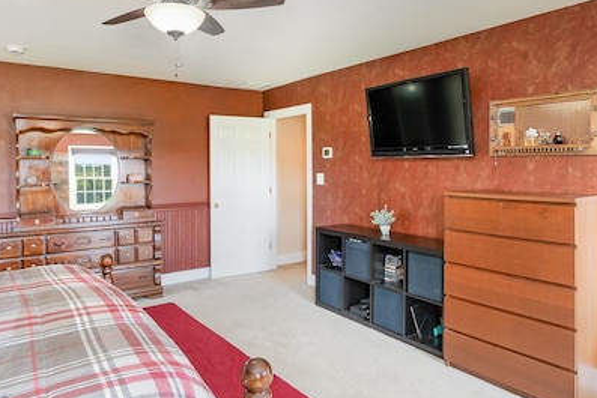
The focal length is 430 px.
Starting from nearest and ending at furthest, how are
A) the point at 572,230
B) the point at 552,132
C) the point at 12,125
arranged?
the point at 572,230 < the point at 552,132 < the point at 12,125

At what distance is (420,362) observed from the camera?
3210mm

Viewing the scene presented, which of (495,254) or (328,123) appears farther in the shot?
(328,123)

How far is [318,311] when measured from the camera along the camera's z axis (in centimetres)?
430

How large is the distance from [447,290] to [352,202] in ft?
5.60

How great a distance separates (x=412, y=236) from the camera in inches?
154

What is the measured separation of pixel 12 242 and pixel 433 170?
3.94 meters

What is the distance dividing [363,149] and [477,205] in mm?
1717

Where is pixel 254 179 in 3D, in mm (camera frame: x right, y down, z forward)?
(-583, -278, 5752)

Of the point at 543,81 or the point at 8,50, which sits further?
the point at 8,50

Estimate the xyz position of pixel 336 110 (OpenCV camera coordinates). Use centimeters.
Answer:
(42, -100, 474)

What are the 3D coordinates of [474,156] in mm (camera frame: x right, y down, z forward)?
(1411, -346, 3420)

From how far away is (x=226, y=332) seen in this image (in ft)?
12.3

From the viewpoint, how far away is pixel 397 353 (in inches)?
132

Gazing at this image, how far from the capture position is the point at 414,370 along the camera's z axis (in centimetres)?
310

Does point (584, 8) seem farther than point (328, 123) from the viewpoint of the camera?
No

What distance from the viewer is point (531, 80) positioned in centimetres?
301

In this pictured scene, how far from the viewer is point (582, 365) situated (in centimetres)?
252

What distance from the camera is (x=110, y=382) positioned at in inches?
52.3

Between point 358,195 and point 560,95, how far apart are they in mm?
2153

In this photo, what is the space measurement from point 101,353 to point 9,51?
3564mm

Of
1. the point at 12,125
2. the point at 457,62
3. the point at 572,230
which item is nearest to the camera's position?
the point at 572,230

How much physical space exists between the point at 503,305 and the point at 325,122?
2.80m
